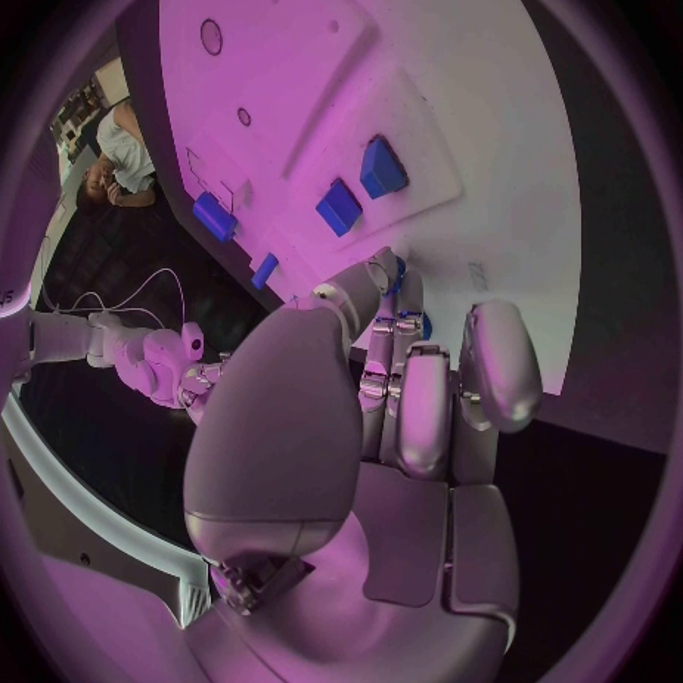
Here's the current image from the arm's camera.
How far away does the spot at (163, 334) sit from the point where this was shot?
27.5 centimeters
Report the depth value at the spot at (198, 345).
30.8 centimeters
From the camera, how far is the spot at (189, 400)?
27.3 centimeters
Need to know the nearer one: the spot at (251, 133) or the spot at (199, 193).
The spot at (251, 133)
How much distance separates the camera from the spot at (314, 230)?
16.7 centimeters
